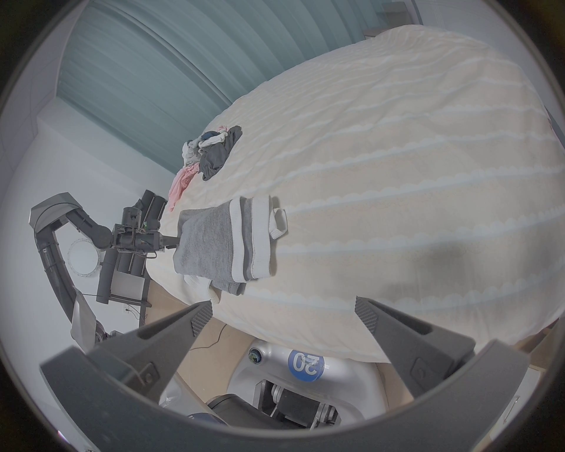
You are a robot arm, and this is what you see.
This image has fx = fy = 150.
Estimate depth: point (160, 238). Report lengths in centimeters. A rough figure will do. Somewhere near 33 cm.
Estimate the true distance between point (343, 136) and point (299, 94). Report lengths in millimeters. Best guess: 398 mm.
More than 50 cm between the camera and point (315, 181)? No.
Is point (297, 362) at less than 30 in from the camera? Yes.
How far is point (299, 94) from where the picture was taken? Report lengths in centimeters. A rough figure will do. I'd say 48 cm.
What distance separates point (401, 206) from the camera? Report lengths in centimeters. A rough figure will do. About 18 cm from the camera.
